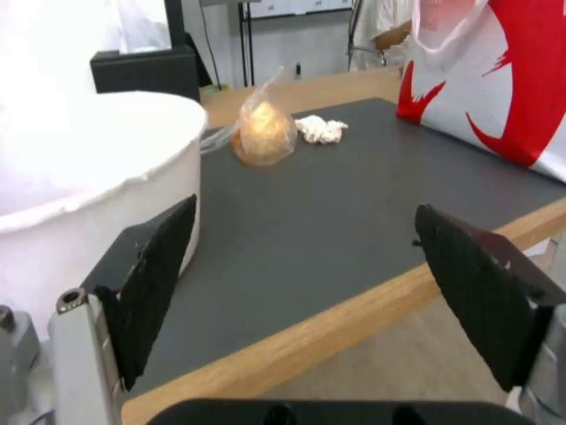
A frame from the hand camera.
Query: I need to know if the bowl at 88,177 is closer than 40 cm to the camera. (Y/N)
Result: Y
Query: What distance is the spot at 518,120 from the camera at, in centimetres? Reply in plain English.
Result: The range from the camera to the spot at 518,120 is 35.6 cm.
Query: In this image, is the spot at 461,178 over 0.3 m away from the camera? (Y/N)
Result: Y
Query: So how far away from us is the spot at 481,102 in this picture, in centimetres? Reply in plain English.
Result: From the lens, the spot at 481,102 is about 38.6 cm away.
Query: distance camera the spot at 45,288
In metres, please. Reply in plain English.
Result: The spot at 45,288 is at a depth of 0.169 m.
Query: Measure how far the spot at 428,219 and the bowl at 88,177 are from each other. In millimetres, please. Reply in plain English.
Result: The segment joining the spot at 428,219 and the bowl at 88,177 has a length of 342 mm.
